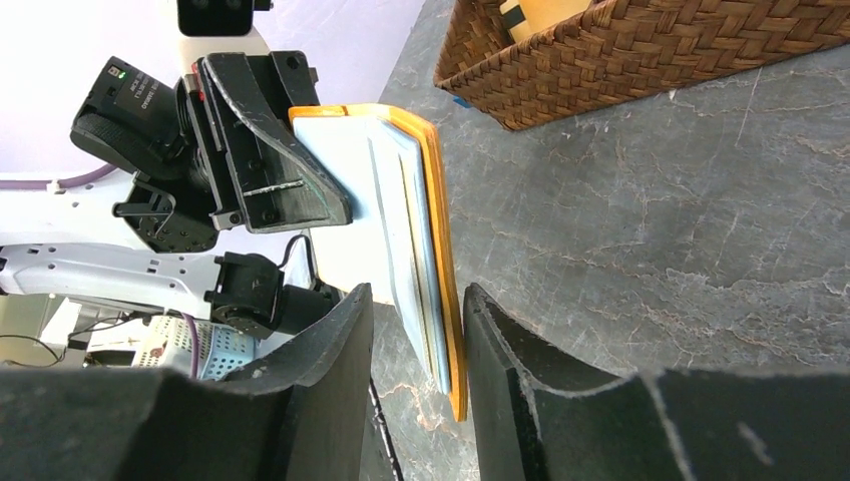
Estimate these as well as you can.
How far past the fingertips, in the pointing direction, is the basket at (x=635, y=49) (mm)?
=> About 128 mm.
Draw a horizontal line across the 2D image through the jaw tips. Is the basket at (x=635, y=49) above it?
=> Yes.
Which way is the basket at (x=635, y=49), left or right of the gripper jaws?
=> Right.
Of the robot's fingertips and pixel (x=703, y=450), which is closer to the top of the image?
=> The robot's fingertips.
